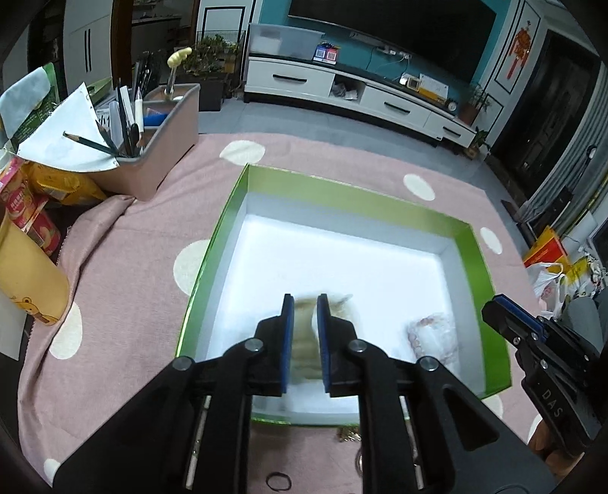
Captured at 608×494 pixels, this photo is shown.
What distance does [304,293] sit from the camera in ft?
0.734

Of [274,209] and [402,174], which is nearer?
[274,209]

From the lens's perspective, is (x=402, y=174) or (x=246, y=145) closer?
(x=246, y=145)

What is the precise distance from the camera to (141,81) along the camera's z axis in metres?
0.212

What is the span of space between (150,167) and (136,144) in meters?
0.037

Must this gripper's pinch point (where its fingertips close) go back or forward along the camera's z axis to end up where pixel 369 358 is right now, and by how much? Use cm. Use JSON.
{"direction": "back", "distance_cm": 6.5}

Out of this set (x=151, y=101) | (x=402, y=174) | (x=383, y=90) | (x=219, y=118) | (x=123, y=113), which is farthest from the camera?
(x=383, y=90)

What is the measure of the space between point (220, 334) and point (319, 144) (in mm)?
347

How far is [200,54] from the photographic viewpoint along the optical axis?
3.716ft

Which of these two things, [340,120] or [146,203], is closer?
[146,203]

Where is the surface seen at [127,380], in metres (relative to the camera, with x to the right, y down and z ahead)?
(-0.154, 0.122, 0.132)

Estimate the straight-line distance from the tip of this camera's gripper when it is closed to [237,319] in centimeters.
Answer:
9.4

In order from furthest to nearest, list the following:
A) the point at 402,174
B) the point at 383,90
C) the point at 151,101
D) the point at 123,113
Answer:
the point at 383,90 > the point at 402,174 > the point at 151,101 > the point at 123,113

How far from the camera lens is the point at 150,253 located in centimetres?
21.1

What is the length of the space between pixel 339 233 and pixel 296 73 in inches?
59.87

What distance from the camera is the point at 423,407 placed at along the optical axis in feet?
0.152

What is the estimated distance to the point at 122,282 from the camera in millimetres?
183

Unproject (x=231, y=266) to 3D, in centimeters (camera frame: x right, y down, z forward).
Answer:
(-7.2, 2.6, 22.2)

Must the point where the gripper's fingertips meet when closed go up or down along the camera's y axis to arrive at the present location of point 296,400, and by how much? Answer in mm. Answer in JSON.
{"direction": "down", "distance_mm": 98}

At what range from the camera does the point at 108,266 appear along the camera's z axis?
186 millimetres

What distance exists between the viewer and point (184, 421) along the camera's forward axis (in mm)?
42

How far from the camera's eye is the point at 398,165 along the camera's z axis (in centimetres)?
42.6

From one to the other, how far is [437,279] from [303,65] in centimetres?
157.7

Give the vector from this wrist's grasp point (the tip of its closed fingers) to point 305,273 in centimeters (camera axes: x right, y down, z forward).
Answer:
(0.2, -0.2, 10.8)

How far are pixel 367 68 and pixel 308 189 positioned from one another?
194.3 centimetres

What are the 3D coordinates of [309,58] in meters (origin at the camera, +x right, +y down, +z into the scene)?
(0.035, -1.255, 1.246)

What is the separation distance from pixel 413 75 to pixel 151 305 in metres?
2.256
